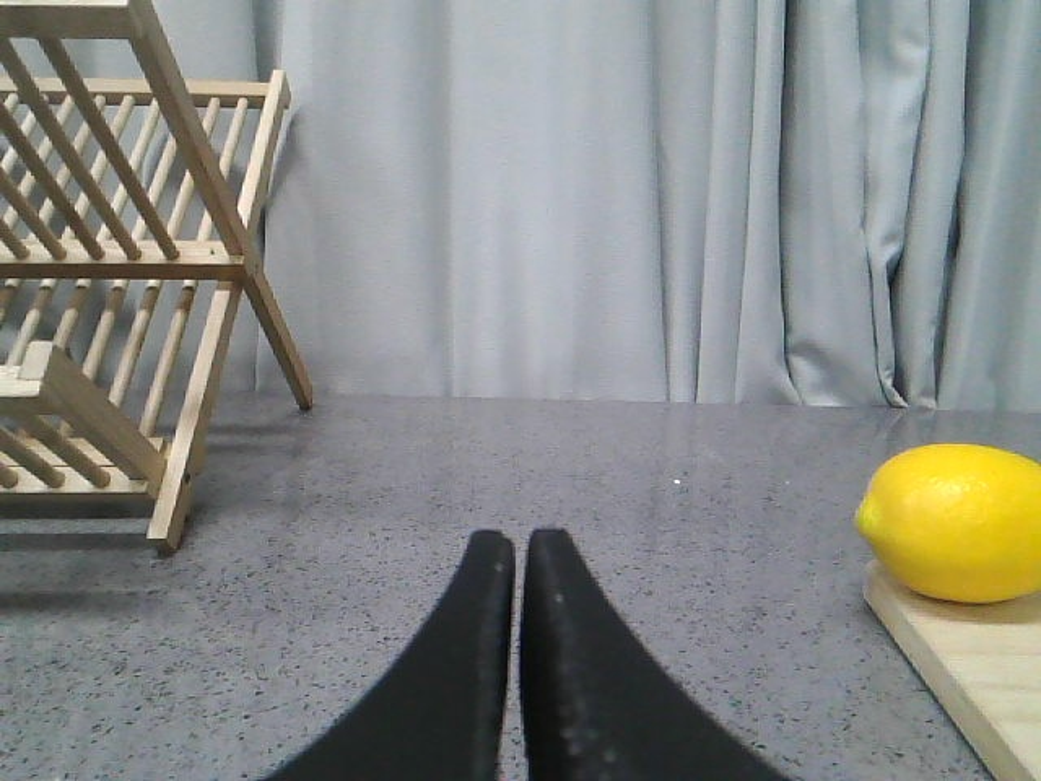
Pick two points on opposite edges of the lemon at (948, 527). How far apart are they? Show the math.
Actual span ≈ 6.2 cm
Edge pixels: (948, 445), (948, 599)
Apparent span = 599 − 445 = 154 px
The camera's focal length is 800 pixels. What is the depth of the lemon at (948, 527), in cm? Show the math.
Distance = focal length × actual span ÷ apparent span = 800 × 6.2 ÷ 154 = 32.2 cm
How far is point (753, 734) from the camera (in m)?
0.287
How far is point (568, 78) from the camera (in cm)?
67.0
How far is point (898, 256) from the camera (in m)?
0.673
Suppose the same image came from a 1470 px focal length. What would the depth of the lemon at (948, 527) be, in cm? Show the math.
Distance = focal length × actual span ÷ apparent span = 1470 × 6.2 ÷ 154 = 59.2 cm
